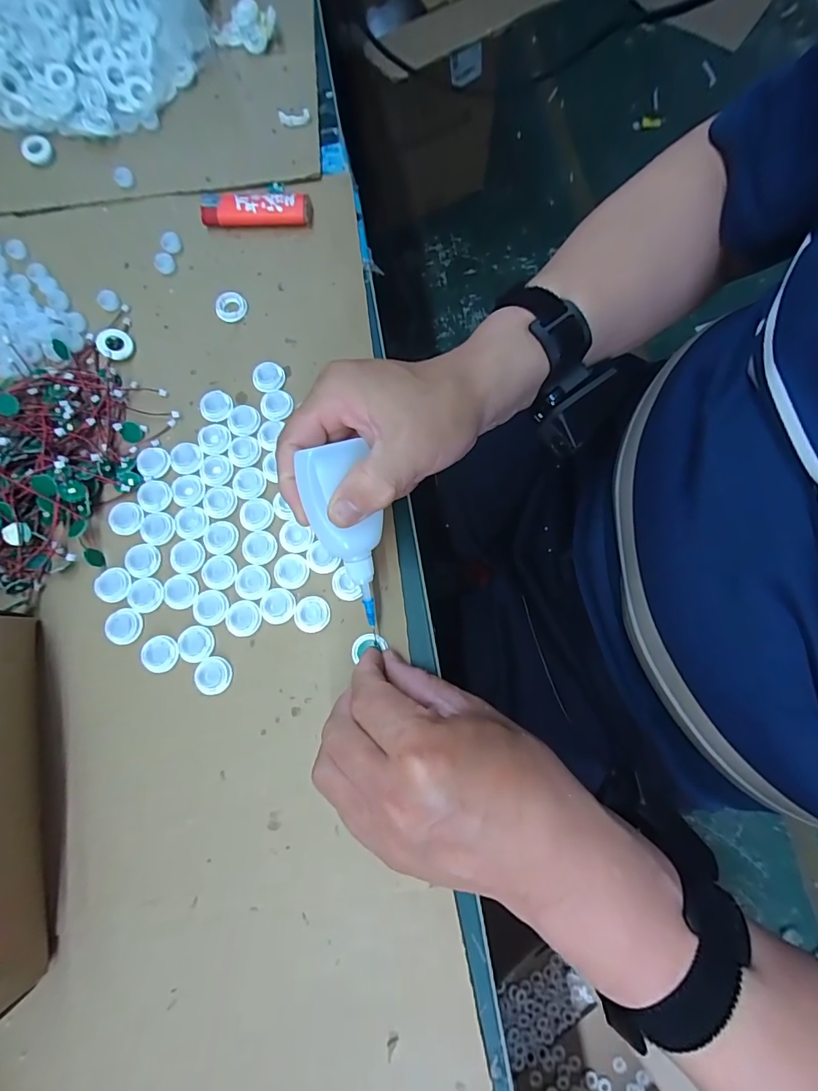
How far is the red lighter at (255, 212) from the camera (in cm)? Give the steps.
Edges: (200, 210), (311, 210)
Real size ≈ 8.7 cm
Size in the image = 311 − 200 = 111 px
Focal length ≈ 450 px
Depth = focal length × real size / size in the image = 450 × 8.7 / 111 = 35.3 cm
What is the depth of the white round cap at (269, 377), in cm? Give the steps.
Edges: (252, 377), (286, 377)
Real size ≈ 2.5 cm
Size in the image = 286 − 252 = 34 px
Depth = focal length × real size / size in the image = 450 × 2.5 / 34 = 33.1 cm
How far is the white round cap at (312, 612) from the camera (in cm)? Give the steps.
Edges: (312, 595), (312, 633)
Real size ≈ 2.5 cm
Size in the image = 633 − 595 = 38 px
Depth = focal length × real size / size in the image = 450 × 2.5 / 38 = 29.6 cm
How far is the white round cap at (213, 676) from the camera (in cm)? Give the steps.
Edges: (212, 656), (212, 696)
Real size ≈ 2.5 cm
Size in the image = 696 − 656 = 40 px
Depth = focal length × real size / size in the image = 450 × 2.5 / 40 = 28.1 cm
